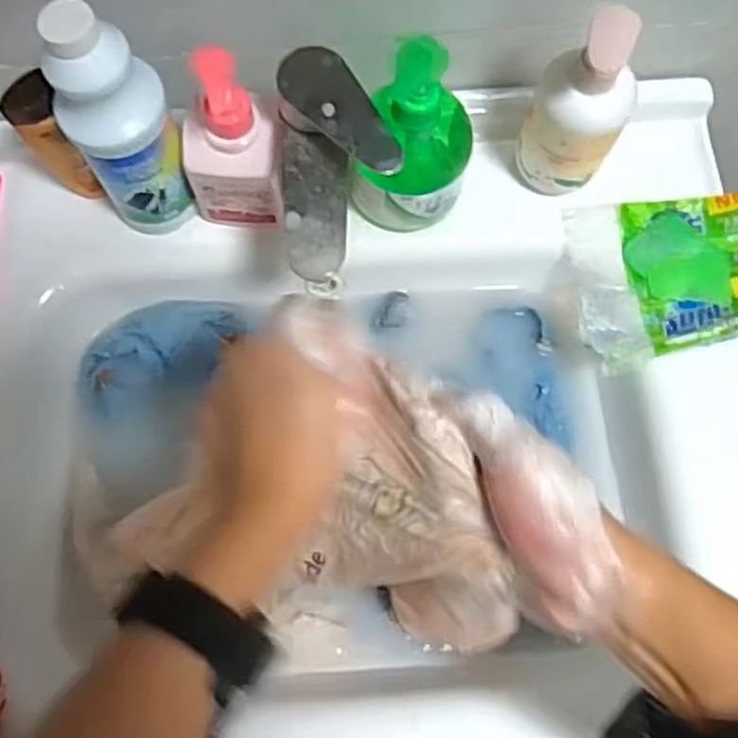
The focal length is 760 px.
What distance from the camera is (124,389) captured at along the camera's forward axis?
56.5 centimetres

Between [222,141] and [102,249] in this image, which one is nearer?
[222,141]

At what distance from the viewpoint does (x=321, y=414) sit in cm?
35.7

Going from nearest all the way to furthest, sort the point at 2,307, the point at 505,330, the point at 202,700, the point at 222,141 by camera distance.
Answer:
the point at 202,700, the point at 222,141, the point at 2,307, the point at 505,330

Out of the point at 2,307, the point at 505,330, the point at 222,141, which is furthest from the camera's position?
the point at 505,330

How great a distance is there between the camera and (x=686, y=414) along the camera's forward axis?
1.741 ft

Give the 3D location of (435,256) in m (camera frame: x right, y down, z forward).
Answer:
(0.052, -0.091, 0.595)

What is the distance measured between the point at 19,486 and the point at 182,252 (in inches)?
7.84

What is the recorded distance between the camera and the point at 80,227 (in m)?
0.55

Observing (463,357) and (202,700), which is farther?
(463,357)

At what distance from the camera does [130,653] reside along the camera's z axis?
0.945 feet

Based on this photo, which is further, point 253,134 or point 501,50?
point 501,50

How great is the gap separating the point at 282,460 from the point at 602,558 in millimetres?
142

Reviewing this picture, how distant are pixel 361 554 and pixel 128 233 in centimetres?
30.1

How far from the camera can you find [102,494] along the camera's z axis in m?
0.55

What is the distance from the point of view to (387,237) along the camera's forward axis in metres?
0.59

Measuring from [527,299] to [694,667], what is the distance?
334mm

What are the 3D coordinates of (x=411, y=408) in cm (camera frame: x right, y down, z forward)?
(1.8, 1.6, 33.9)

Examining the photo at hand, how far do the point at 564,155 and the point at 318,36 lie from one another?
0.20 metres

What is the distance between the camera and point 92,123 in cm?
43.6

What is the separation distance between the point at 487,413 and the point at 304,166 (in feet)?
0.69

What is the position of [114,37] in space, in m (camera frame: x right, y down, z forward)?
(-0.140, -0.182, 0.391)

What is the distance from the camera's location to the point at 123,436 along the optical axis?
561 millimetres
